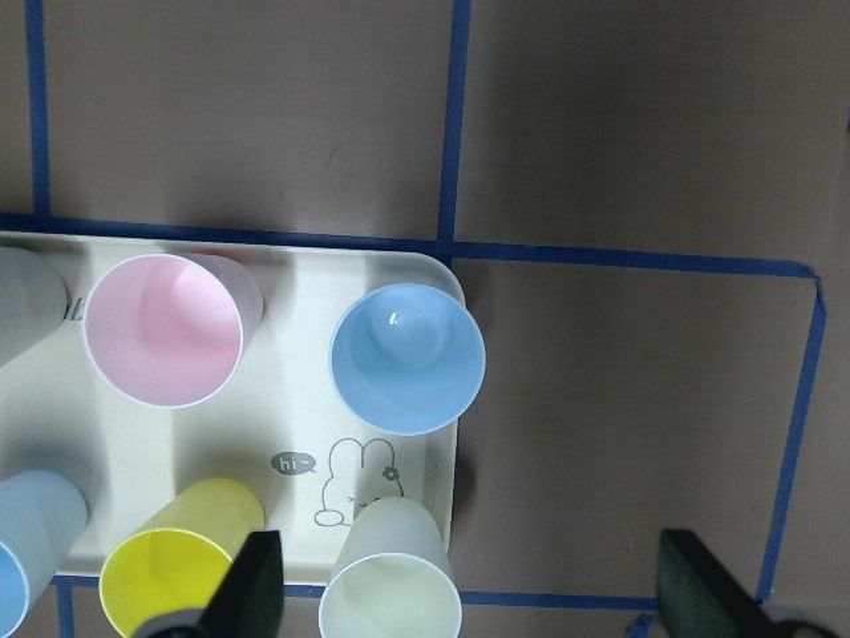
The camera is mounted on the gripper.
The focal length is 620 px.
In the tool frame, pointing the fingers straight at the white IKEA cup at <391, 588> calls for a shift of 3.8 centimetres to the left and 14.2 centimetres down.
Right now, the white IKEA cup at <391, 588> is 27.0 centimetres from the gripper tips.
